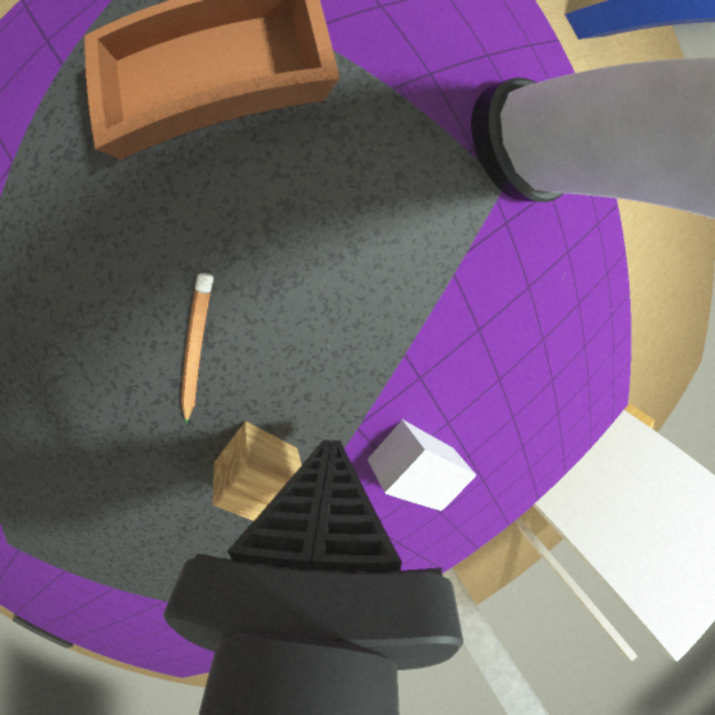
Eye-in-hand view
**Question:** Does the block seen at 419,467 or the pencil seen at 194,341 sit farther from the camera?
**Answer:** My answer is the block.

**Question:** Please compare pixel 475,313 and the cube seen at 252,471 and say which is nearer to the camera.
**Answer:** The cube seen at 252,471 is closer to the camera.

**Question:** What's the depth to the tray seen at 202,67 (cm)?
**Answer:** Its depth is about 10.2 cm.

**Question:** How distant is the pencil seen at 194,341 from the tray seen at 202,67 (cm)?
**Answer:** I get 14.7 cm.

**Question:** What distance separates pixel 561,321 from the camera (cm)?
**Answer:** Estimated at 25.1 cm.

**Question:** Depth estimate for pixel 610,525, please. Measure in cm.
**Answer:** Close to 87.0 cm.

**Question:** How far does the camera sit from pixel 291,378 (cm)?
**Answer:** 19.2 cm from the camera.

